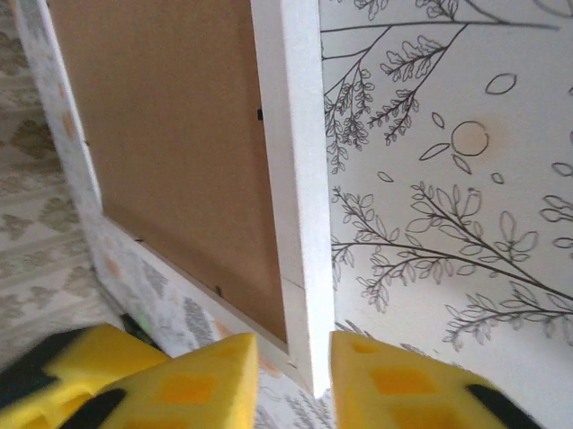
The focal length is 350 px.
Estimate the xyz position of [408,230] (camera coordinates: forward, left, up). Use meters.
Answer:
(0.108, -0.038, -0.005)

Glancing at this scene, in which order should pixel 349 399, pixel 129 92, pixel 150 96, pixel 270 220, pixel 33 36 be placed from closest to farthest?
pixel 349 399
pixel 270 220
pixel 150 96
pixel 129 92
pixel 33 36

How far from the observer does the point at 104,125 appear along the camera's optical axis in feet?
1.013

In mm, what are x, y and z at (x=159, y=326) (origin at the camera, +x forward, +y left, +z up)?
(395, 143, -126)

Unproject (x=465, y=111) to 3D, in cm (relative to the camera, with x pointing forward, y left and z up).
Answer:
(8.6, -4.4, 2.5)

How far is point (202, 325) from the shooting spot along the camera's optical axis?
0.281 meters

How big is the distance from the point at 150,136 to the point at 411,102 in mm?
185

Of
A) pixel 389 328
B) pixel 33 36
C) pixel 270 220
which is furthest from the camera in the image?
pixel 33 36

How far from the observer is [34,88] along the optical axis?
61.3 cm

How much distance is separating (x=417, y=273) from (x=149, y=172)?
20.4cm

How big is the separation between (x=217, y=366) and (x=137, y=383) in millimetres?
15

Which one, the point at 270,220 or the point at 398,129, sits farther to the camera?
the point at 270,220

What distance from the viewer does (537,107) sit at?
74 millimetres

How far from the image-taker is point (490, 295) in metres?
0.094

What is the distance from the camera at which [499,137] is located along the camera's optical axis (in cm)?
8.1

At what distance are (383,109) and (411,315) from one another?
6.8 cm

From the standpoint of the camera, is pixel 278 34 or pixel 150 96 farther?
pixel 150 96

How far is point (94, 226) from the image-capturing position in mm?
528

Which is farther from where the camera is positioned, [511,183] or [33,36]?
[33,36]

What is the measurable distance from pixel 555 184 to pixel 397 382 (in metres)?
0.055

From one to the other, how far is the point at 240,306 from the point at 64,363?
0.096 m

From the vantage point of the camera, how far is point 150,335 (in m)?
0.450

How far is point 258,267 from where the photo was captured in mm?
169
